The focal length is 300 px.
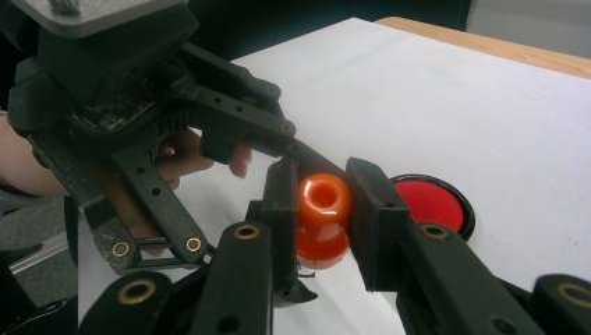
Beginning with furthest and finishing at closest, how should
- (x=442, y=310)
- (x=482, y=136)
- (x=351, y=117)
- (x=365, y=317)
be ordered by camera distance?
(x=351, y=117), (x=482, y=136), (x=365, y=317), (x=442, y=310)

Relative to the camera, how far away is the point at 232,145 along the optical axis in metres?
0.15

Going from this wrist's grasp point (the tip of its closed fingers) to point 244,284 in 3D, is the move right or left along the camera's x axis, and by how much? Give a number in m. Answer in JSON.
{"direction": "left", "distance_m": 0.018}

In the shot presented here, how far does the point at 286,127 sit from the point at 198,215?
150 mm

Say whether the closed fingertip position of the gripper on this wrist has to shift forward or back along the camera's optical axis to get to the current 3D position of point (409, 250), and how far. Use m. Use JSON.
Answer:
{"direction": "back", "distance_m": 0.044}

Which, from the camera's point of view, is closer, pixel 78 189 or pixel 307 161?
pixel 78 189

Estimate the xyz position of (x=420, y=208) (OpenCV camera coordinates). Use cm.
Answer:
(8.6, 2.9, 20.8)

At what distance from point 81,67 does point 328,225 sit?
0.08 m

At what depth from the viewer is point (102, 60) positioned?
0.269 feet

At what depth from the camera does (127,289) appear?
0.06 m

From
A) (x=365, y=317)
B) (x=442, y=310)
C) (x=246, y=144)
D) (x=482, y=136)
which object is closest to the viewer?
(x=442, y=310)

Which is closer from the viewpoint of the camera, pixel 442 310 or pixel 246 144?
pixel 442 310

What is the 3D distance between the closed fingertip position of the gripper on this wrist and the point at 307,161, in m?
0.03

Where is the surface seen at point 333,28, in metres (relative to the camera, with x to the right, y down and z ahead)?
(0.068, -0.243, 0.530)

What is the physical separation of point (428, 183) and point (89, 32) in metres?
0.22

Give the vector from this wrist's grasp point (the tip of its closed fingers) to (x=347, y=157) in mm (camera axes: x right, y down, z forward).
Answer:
(39, -16, 165)

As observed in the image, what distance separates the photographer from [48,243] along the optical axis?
3.677ft

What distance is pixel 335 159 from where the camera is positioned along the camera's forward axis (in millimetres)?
277

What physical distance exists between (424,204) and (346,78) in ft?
0.75

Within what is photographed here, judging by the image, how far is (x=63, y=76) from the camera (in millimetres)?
92

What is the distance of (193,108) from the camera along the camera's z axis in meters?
0.13

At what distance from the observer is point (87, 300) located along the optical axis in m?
0.20

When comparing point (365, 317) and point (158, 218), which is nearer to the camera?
point (158, 218)

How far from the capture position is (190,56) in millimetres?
138

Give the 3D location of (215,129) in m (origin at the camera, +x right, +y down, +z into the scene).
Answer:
(-0.036, -0.017, 0.136)

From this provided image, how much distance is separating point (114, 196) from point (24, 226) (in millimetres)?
1501

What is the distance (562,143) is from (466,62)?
17.1cm
